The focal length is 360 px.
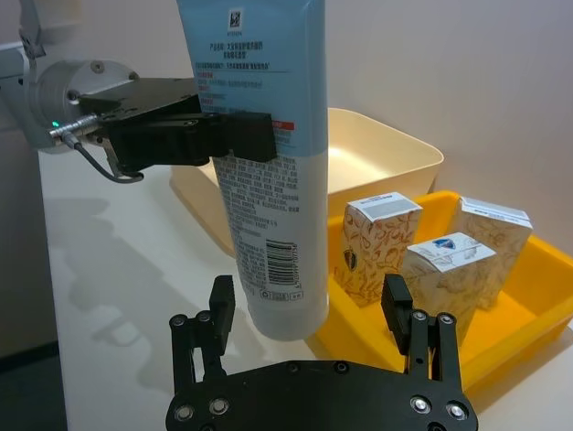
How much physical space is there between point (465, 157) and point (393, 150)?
0.119 metres

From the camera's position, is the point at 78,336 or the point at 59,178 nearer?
the point at 78,336

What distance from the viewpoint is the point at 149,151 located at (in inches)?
5.97

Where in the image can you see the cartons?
[382, 243]

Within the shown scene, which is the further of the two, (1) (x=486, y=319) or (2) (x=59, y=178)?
(2) (x=59, y=178)

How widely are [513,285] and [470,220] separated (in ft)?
0.368

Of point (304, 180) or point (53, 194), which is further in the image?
point (53, 194)

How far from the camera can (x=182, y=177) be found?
0.454 meters

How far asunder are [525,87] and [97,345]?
1.686 feet

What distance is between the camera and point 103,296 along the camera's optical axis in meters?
0.331

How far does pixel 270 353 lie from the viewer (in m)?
0.300

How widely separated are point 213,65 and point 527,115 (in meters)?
0.422

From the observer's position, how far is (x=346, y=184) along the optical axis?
22.62 inches

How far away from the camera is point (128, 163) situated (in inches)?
6.29

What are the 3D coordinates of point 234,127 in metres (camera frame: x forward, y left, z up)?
(0.140, 0.020, 0.034)

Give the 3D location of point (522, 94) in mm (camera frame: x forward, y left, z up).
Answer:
(416, -277, 142)

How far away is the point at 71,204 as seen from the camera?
17.38 inches

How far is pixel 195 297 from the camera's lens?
1.121 ft
